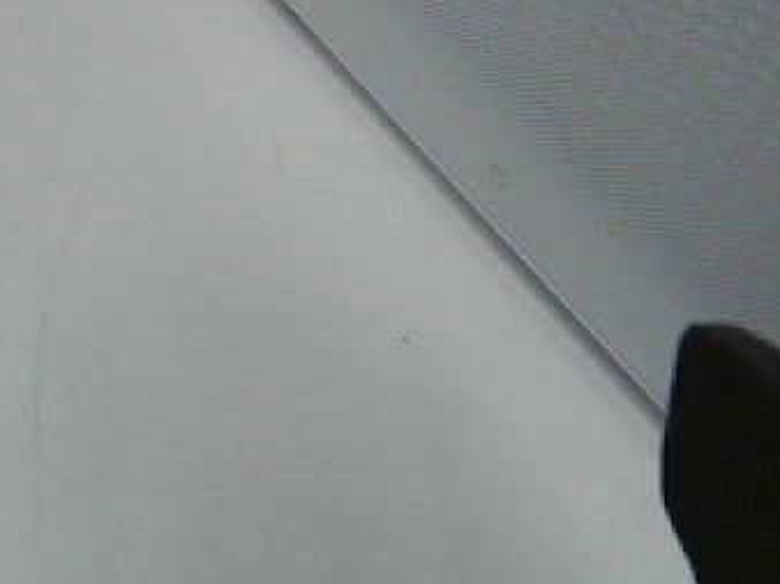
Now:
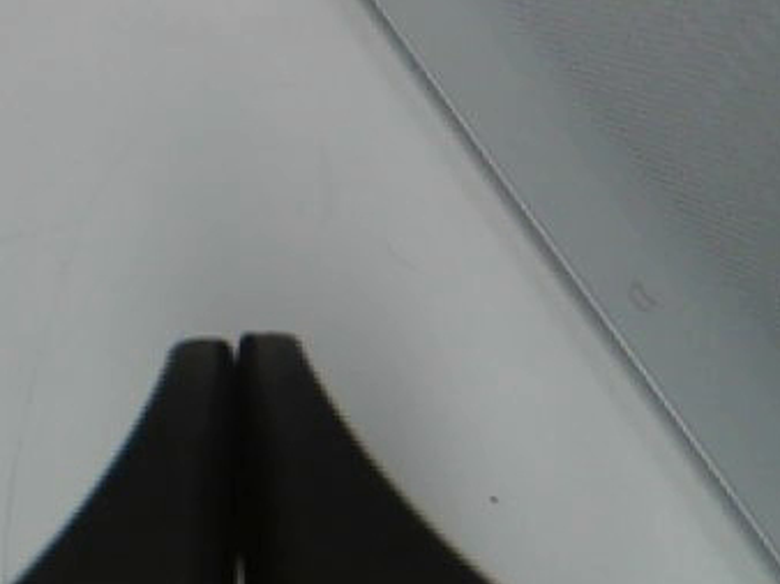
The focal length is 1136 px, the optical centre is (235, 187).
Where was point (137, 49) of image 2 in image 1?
[130, 64]
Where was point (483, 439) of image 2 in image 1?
[397, 305]
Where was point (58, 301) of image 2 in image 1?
[72, 220]
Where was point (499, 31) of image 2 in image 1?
[387, 2]
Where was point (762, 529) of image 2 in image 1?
[606, 346]
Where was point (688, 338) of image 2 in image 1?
[534, 197]
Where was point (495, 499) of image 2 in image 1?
[407, 344]
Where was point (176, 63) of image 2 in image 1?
[160, 72]
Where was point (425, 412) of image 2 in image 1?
[353, 288]
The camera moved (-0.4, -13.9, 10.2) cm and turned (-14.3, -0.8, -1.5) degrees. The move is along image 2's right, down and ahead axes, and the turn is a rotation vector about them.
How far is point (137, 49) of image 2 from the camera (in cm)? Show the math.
In image 1: (130, 64)
Lens distortion: small
Without the rotation = (130, 64) rotated by (14.3, 0.8, 1.5) degrees = (147, -240)
Disparity in y = -240 - 49 = -289 px
Pixels from centre = -240 - 187 = -427 px
Depth = (focal length * move down - pixels from centre * move ahead) / disparity = (1136 * (-13.9) - (-427) * 10.2) / (-289) = (-15790.4 - (-4355.4)) / (-289) = -11435 / (-289) = 39.6 cm
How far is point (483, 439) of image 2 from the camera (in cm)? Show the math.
In image 1: (397, 305)
Lens distortion: small
Without the rotation = (397, 305) rotated by (14.3, 0.8, 1.5) degrees = (415, 24)
Disparity in y = 24 - 439 = -415 px
Pixels from centre = 24 - 187 = -163 px
Depth = (focal length * move down - pixels from centre * move ahead) / disparity = (1136 * (-13.9) - (-163) * 10.2) / (-415) = (-15790.4 - (-1662.6)) / (-415) = -14127.8 / (-415) = 34.0 cm
